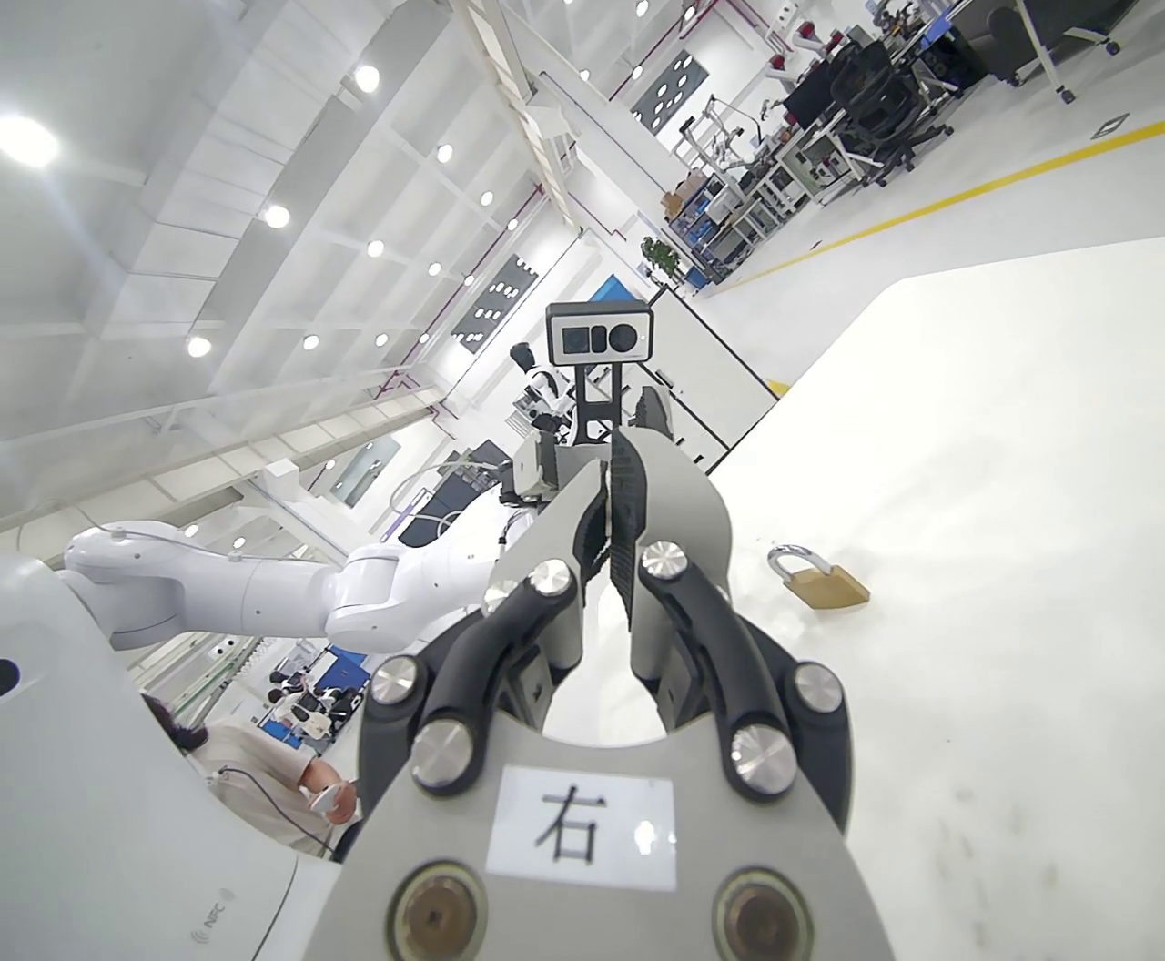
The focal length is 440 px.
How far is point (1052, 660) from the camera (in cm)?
17.7
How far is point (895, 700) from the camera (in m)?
0.224
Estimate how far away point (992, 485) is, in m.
0.261
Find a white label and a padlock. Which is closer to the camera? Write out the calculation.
White label: pixel (560, 825), depth ≈ 5.8 cm
Padlock: pixel (826, 585), depth ≈ 28.8 cm
Compare the depths: 5.8 < 28.8
Closer to the camera: white label
